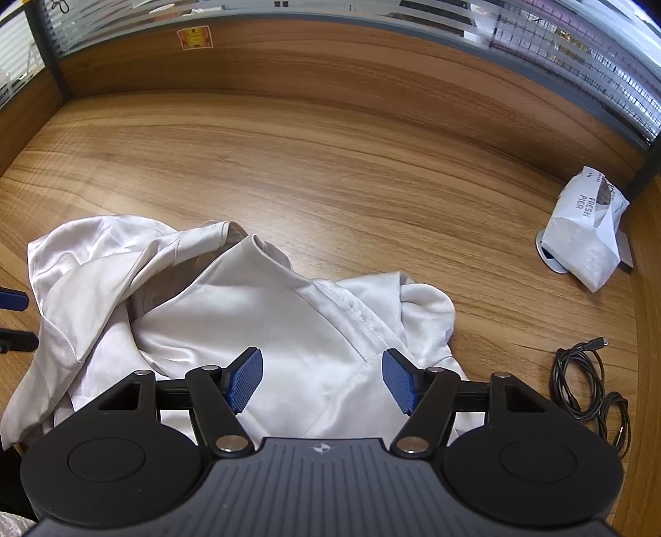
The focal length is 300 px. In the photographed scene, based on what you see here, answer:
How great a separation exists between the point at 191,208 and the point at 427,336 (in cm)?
24.7

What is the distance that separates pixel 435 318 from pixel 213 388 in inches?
7.23

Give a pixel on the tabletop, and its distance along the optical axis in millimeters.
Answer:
[330,165], 313 millimeters

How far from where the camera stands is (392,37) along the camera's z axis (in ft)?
0.893

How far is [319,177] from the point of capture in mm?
304

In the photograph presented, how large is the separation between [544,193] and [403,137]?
7.78 inches

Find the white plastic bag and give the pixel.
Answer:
(584,231)

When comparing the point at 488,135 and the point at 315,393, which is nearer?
the point at 315,393

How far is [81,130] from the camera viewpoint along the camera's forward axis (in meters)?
0.394

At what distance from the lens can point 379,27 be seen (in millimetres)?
263

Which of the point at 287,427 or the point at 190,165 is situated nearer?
the point at 287,427

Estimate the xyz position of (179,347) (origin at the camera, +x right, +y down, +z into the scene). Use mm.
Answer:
(-107, 48, 217)

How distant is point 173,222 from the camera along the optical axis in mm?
276

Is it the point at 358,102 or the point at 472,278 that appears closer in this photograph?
the point at 472,278

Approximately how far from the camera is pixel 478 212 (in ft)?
0.945

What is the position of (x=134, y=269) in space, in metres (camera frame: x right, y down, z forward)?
(-0.144, -0.012, 0.208)

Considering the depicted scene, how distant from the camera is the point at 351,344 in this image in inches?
8.15

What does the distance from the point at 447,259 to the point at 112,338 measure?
0.292 meters

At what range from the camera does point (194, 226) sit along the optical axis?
0.273 m
